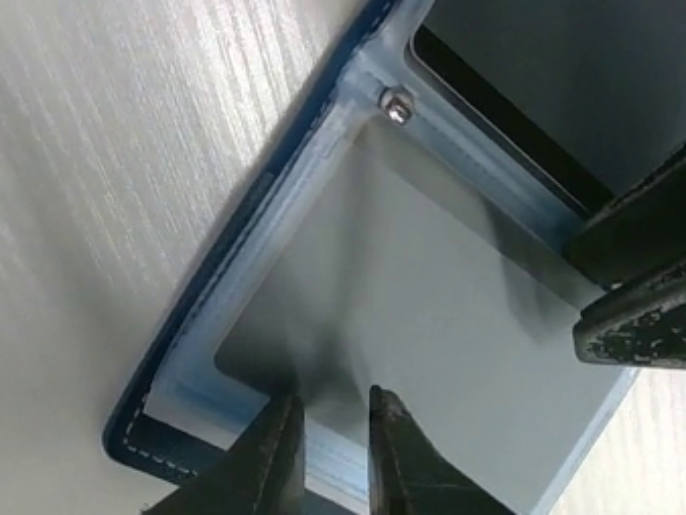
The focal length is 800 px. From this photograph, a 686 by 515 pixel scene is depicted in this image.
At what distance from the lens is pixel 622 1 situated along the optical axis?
0.521ft

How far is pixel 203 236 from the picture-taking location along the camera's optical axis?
139 millimetres

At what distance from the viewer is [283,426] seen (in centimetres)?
12.0

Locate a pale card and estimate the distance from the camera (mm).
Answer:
(461, 329), 160 mm

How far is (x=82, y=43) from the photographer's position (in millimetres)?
123

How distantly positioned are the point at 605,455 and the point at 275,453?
0.414ft

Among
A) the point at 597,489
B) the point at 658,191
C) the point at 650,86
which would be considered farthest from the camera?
the point at 597,489

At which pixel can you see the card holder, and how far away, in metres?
[339,209], 0.141 metres

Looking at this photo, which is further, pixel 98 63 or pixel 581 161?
pixel 581 161

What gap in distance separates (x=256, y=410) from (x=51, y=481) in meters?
0.04

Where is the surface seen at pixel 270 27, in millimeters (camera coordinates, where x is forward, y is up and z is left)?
(136, 39, 12)

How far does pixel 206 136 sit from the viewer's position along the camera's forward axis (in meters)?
0.14

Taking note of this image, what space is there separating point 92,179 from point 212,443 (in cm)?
5.2

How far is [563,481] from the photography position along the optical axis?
187mm

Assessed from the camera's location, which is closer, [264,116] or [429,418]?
[264,116]

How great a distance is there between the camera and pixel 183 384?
0.14 m

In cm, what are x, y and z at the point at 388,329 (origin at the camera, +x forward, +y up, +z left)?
(15.2, -1.4, -0.9)

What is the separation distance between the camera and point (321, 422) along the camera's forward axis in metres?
0.15

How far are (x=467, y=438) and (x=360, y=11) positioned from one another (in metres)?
0.09
